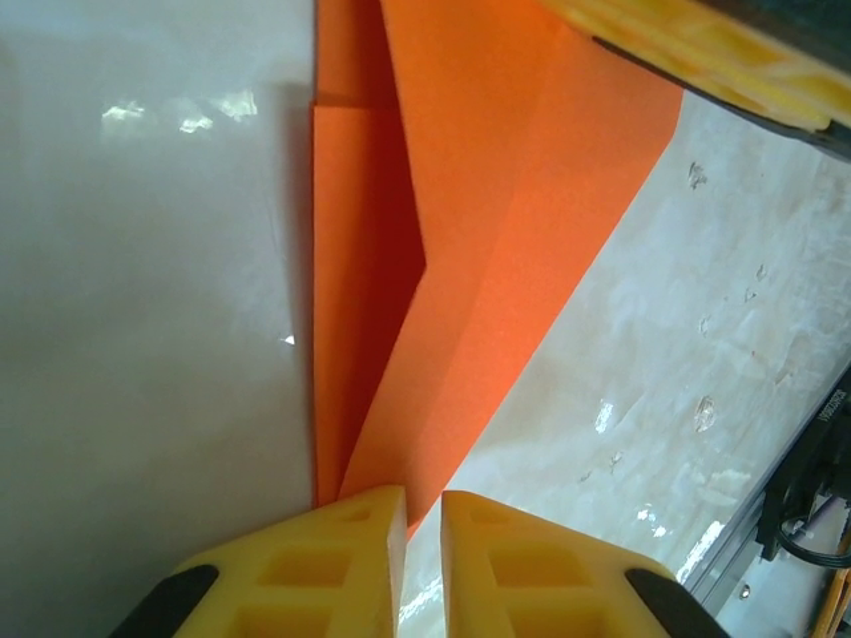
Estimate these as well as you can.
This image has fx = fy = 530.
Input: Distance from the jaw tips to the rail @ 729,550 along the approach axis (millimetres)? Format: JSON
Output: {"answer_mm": 137}
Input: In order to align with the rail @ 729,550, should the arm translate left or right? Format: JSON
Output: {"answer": "right"}
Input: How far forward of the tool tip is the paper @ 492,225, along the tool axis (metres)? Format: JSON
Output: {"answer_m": 0.017}
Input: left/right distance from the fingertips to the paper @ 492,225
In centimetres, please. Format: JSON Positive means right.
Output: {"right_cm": 1.2}
